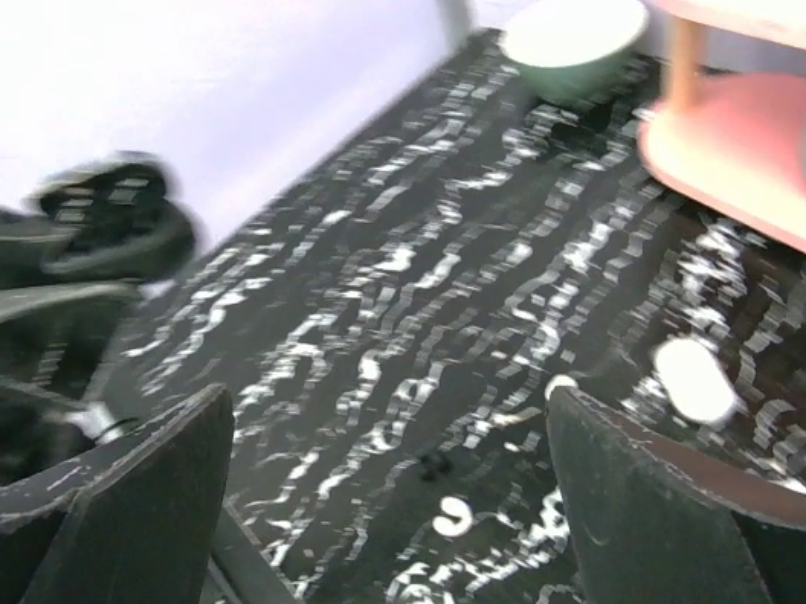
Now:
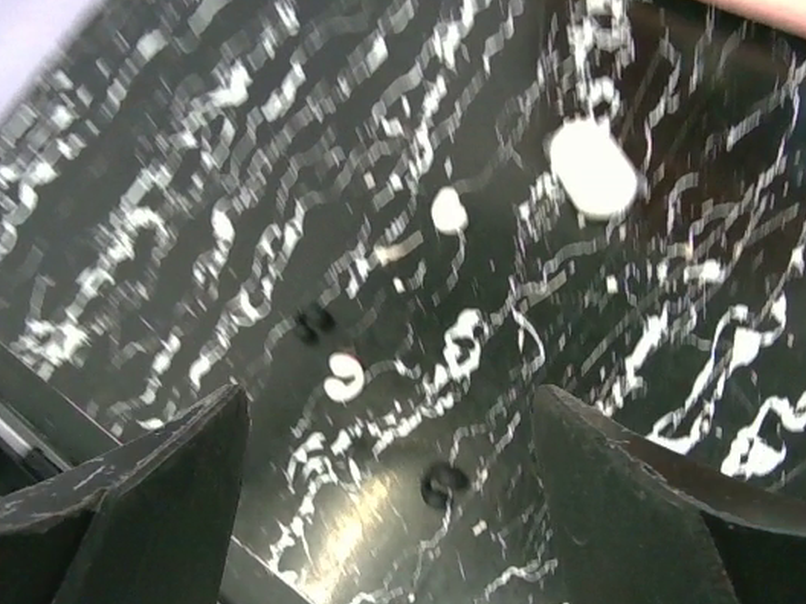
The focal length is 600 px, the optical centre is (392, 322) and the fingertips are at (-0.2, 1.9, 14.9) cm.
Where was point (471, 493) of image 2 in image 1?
out of view
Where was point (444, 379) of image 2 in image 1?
[541, 537]
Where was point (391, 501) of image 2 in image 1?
out of view
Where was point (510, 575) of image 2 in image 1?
out of view
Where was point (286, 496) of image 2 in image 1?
out of view
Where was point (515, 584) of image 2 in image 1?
out of view
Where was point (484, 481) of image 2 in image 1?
out of view
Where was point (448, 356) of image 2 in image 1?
[546, 517]
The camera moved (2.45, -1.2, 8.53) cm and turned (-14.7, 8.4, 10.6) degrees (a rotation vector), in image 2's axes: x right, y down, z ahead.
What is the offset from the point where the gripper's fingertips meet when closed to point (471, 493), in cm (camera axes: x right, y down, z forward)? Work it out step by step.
Same point in image 1: out of view, so can't triangulate
Depth ≈ 34.7 cm
Right of the camera = (x - centre x) * depth / focal length = (471 - 392) * 34.7 / 600 = 4.6 cm
Down from the camera = (y - centre y) * depth / focal length = (493 - 322) * 34.7 / 600 = 9.9 cm
From the fingertips = (right, down, depth) - fingertips = (4.6, 9.9, 34.7) - (-0.2, 1.9, 14.9) = (4.8, 8.0, 19.8) cm
Would closing now pinch that exact spot? no
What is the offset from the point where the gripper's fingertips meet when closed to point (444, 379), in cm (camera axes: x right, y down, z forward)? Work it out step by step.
Same point in image 1: (541, 537)
Lens distortion: small, but there's too little parallax to triangulate reliably
Depth ≈ 37.5 cm
Right of the camera = (x - centre x) * depth / focal length = (444 - 392) * 37.5 / 600 = 3.2 cm
Down from the camera = (y - centre y) * depth / focal length = (379 - 322) * 37.5 / 600 = 3.6 cm
From the fingertips = (right, down, depth) - fingertips = (3.2, 3.6, 37.5) - (-0.2, 1.9, 14.9) = (3.4, 1.7, 22.6) cm
Would closing now pinch that exact spot? no
